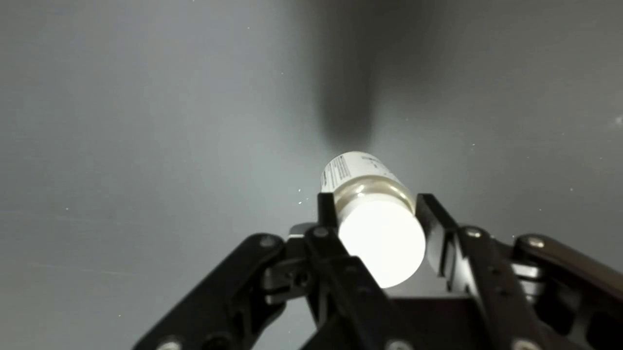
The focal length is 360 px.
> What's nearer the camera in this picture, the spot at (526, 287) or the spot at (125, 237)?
the spot at (526, 287)
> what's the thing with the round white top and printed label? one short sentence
It's a small bottle with a white cap.
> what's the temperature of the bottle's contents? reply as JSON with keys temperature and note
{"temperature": null, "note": "can't tell temperature from a photo"}
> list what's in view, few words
small labeled bottle, black gripper, grey surface
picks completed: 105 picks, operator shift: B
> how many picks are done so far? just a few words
105 picks done
